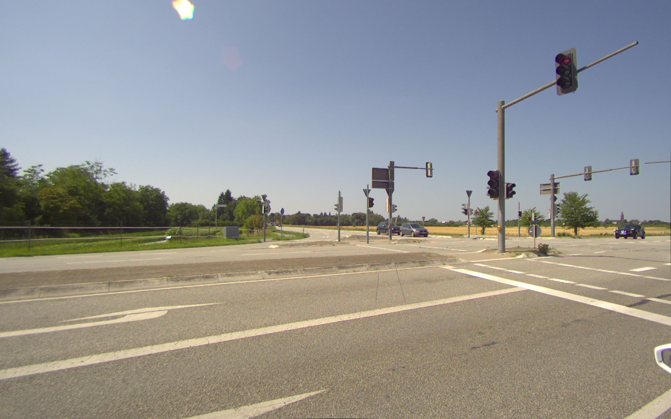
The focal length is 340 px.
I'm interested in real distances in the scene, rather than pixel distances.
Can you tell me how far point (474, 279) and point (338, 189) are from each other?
1968cm

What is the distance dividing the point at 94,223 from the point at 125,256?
81.2 metres

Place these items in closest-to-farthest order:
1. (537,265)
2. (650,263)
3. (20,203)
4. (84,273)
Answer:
1. (84,273)
2. (537,265)
3. (650,263)
4. (20,203)

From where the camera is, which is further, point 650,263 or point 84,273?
point 650,263

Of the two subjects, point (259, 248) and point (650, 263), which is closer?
point (650, 263)

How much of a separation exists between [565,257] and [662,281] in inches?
195

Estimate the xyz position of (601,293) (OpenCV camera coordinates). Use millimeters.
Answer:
(5076, 1506, 6620)

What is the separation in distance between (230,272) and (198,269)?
0.83m

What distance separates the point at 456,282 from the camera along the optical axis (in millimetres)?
7485

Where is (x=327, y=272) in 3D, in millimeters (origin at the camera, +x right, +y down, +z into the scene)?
(-270, 1454, 8652)

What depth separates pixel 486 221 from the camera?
65481mm

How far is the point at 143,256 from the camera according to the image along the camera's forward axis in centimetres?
1244

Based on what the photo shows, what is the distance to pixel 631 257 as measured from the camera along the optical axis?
42.4ft

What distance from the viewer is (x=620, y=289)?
705 cm

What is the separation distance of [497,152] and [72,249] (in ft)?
64.7

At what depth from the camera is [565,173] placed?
35.5m

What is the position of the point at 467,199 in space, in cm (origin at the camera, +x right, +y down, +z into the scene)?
(1305, -121, 3478)

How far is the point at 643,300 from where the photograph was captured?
6.09 meters

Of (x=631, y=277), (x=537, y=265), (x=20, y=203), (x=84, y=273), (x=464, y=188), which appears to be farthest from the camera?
(x=20, y=203)

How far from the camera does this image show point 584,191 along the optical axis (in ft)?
197

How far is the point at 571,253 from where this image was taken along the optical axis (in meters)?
14.3

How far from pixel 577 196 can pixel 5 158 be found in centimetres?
9564

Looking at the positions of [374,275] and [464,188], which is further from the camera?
[464,188]
